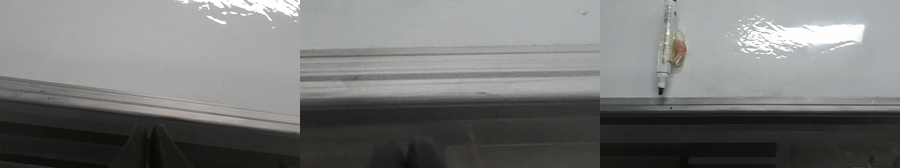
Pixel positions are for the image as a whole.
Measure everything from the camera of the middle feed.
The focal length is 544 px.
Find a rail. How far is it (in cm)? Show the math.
Location: (405, 70)
Edges: (403, 50), (404, 101)
Apparent size = √((404 - 403)² + (101 - 50)²) = 51 px
Actual size ≈ 1.9 cm
Depth = focal length × actual size / apparent size = 544 × 1.9 / 51 = 20.3 cm
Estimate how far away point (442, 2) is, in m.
0.204
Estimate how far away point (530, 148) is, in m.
0.268
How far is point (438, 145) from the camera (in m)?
0.249
